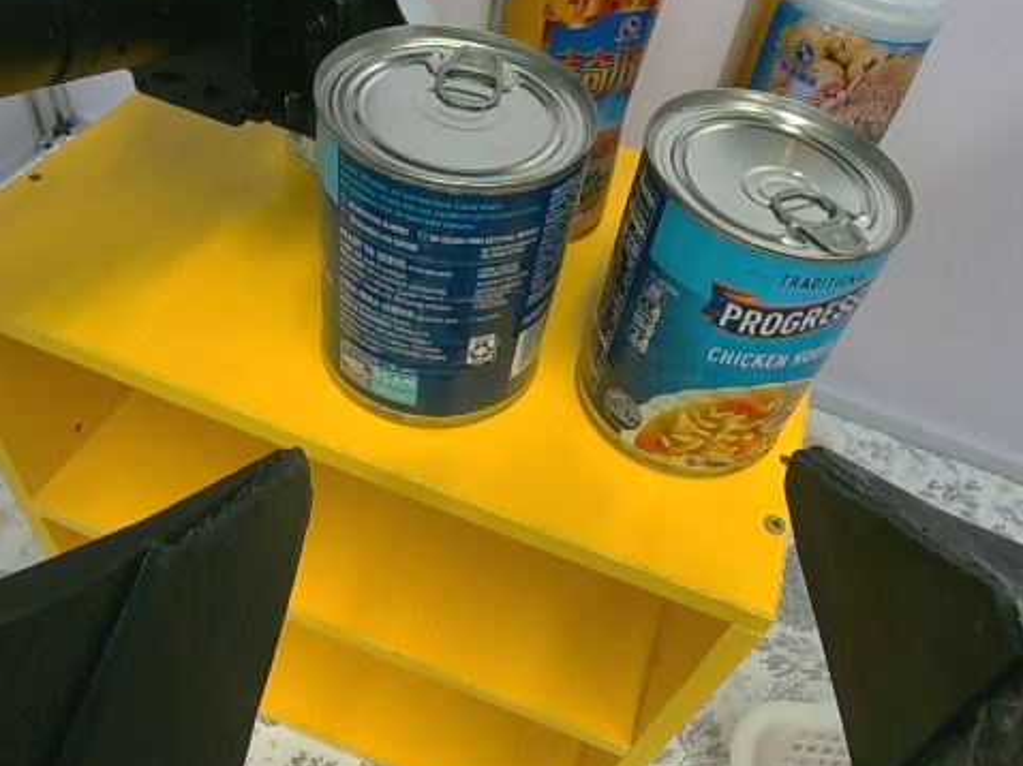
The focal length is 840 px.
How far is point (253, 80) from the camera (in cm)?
27.4
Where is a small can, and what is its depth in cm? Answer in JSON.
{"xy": [767, 217], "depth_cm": 25.0}
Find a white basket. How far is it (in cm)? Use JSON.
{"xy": [790, 762], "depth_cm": 53.4}
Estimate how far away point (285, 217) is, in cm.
36.6
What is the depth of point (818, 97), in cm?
29.8
